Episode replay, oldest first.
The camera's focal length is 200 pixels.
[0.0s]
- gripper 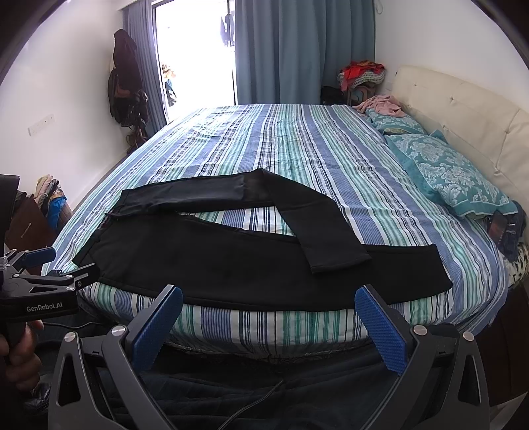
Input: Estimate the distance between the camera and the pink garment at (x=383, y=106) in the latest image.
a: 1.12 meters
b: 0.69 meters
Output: a
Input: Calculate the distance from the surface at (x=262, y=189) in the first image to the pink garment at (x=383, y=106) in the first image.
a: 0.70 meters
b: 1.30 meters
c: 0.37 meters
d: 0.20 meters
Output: b
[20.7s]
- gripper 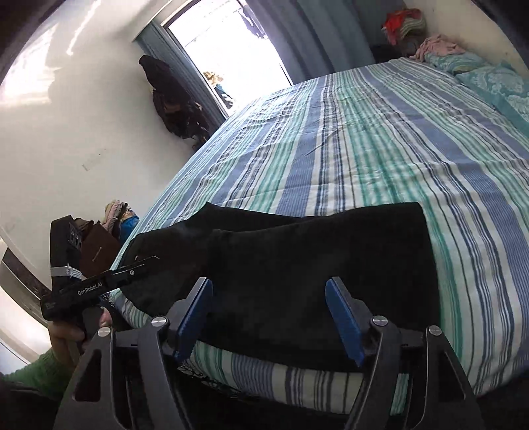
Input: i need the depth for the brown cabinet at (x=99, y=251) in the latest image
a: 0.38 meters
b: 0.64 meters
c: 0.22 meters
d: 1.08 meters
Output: d
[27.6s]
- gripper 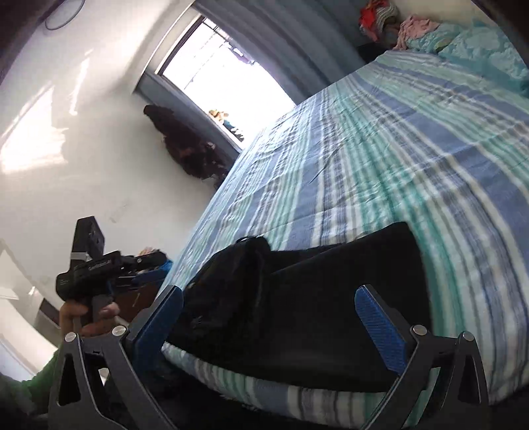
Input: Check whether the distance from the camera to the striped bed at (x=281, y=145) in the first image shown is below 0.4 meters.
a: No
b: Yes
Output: a
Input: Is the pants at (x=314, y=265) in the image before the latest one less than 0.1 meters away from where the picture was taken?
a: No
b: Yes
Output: a
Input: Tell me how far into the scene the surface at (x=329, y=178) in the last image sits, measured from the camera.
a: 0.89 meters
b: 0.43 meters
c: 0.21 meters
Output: b
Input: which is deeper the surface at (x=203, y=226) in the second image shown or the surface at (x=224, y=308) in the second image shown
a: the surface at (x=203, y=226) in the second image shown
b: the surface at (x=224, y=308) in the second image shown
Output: a
